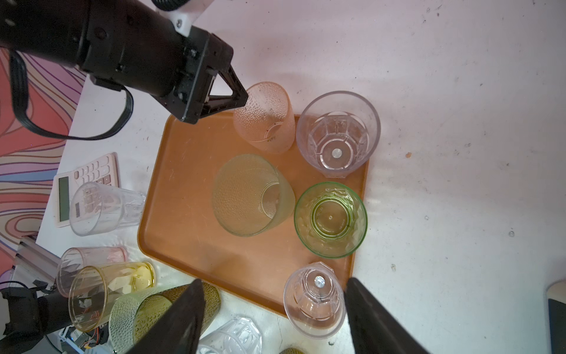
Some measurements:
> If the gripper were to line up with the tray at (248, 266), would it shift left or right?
left
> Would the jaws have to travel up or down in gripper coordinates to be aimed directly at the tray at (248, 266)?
down
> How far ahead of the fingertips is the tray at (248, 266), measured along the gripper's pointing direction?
0.153 metres
